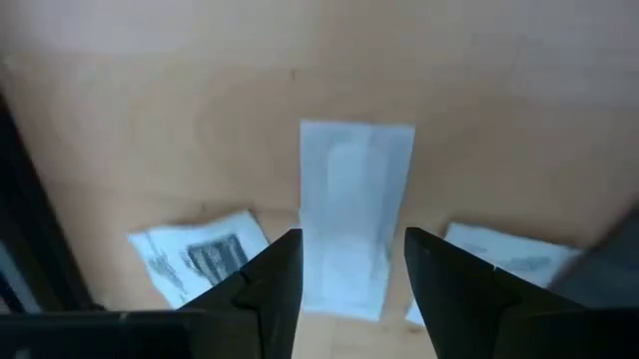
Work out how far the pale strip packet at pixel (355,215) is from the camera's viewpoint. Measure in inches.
5 in.
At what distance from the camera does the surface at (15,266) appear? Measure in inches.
4 in.
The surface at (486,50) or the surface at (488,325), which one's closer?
The surface at (488,325).
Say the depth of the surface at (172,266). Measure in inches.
5 in.
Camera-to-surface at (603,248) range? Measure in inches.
5 in.
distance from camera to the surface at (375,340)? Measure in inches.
6 in.
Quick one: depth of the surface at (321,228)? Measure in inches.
5 in.
